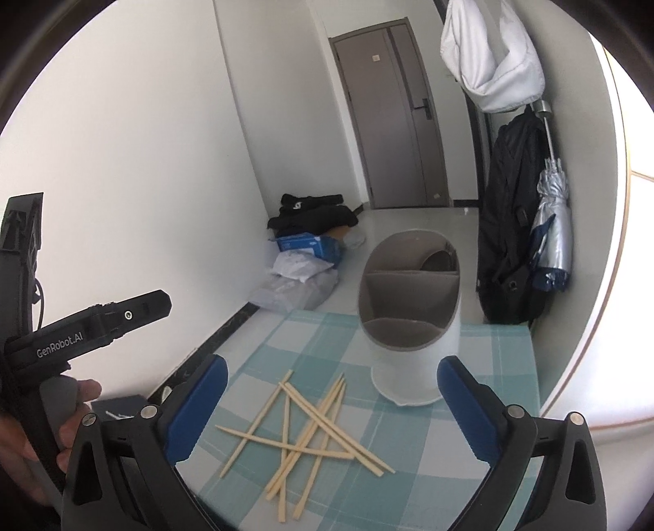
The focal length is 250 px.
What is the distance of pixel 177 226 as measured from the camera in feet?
3.03

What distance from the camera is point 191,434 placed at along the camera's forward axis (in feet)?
0.21

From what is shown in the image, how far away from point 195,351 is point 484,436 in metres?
1.21

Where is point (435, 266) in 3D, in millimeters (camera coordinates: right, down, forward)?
(108, -18, 254)

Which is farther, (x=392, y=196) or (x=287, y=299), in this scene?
(x=392, y=196)

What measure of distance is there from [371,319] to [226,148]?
1.25 metres

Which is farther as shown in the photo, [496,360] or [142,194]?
[142,194]

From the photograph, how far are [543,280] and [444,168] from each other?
2.12 metres

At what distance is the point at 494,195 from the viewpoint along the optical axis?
368 millimetres

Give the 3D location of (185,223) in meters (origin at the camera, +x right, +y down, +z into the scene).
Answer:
(-0.660, -0.267, 0.959)

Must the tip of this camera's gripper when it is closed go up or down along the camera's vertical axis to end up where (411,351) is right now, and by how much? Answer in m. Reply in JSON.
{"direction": "down", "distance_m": 0.025}

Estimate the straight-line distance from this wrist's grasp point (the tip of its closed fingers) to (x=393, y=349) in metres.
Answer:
0.11

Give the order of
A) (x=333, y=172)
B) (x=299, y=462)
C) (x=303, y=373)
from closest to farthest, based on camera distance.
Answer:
(x=299, y=462) → (x=303, y=373) → (x=333, y=172)

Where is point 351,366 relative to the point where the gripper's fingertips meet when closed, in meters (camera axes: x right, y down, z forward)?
(0.024, 0.083, 0.222)

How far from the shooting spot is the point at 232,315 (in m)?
1.22

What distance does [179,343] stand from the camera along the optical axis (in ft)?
3.13

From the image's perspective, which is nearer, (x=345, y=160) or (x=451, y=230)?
(x=451, y=230)

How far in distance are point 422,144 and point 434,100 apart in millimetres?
469

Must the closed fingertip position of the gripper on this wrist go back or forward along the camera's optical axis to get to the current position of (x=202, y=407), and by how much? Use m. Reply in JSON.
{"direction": "back", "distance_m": 0.054}

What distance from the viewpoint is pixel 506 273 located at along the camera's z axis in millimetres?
404

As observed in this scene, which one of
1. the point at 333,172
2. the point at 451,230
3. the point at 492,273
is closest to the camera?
the point at 492,273

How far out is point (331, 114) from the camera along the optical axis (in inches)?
77.03

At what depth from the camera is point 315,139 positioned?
1.78 meters

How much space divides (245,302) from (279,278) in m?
0.23

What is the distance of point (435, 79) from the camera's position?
155.5 cm

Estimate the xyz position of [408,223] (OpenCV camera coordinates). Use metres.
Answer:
(0.613, -0.499, 2.009)

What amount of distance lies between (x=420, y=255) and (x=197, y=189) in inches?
43.12
